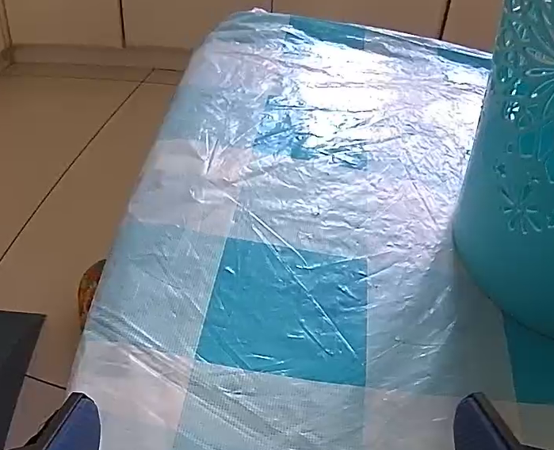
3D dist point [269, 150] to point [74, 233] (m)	0.632
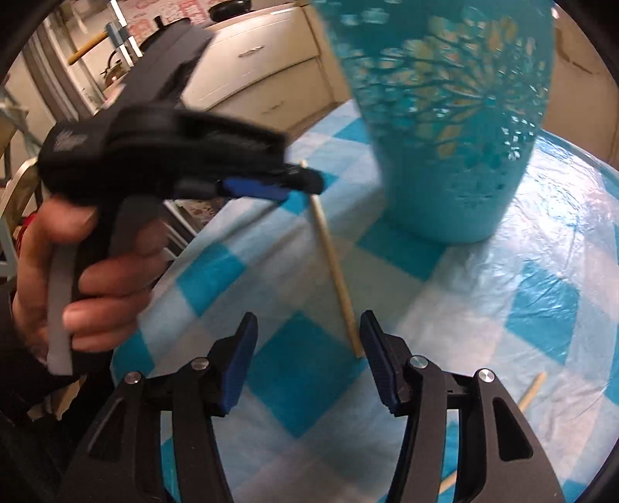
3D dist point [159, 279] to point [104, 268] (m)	0.131
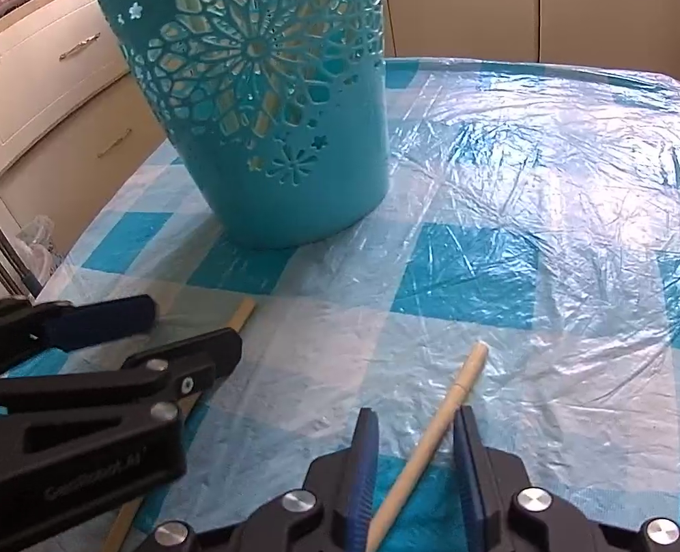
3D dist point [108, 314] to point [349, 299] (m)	0.105
